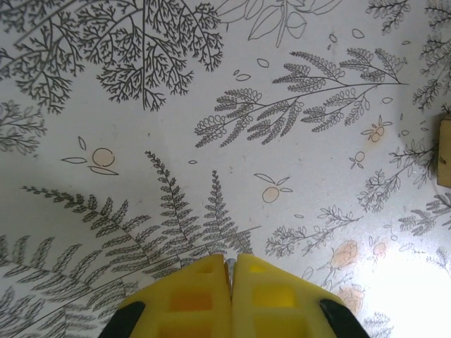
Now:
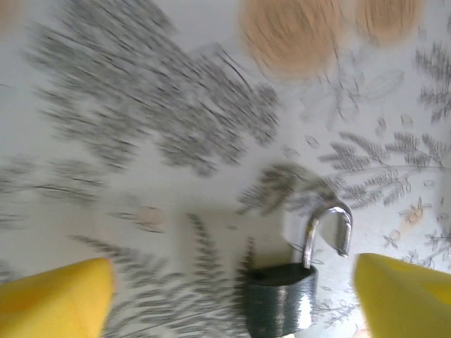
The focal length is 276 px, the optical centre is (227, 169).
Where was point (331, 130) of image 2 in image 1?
[282, 50]
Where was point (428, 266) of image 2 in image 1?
[395, 184]
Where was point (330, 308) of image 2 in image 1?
[305, 236]
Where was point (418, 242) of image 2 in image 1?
[383, 161]
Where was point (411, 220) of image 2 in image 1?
[374, 140]
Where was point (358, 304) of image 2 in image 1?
[331, 228]
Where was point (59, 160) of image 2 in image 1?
out of view
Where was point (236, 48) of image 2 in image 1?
out of view
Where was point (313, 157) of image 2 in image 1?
[266, 80]
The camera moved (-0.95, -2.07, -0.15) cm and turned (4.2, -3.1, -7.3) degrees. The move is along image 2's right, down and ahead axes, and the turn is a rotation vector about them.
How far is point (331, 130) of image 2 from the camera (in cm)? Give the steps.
Match in image 1: (282, 50)
Lens distortion: small
With the camera's turn undone = (282, 50) rotated by (-4.2, 3.1, 7.3) degrees = (309, 81)
Shift in y = 81 - 130 = -49 px
Pixels from centre = 81 - 169 = -88 px
Depth = (focal length * move down - pixels from centre * move ahead) / shift = (276 * (-2.07) - (-88) * (-0.15)) / (-49) = (-571.32 - 13.2) / (-49) = -584.52 / (-49) = 11.9 cm
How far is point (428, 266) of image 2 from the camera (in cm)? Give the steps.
Match in image 1: (395, 184)
Lens distortion: small
With the camera's turn undone = (395, 184) rotated by (-4.2, 3.1, 7.3) degrees = (413, 229)
Shift in y = 229 - 266 = -37 px
Pixels from centre = 229 - 169 = 60 px
Depth = (focal length * move down - pixels from centre * move ahead) / shift = (276 * (-2.07) - 60 * (-0.15)) / (-37) = (-571.32 - (-9)) / (-37) = -562.32 / (-37) = 15.2 cm
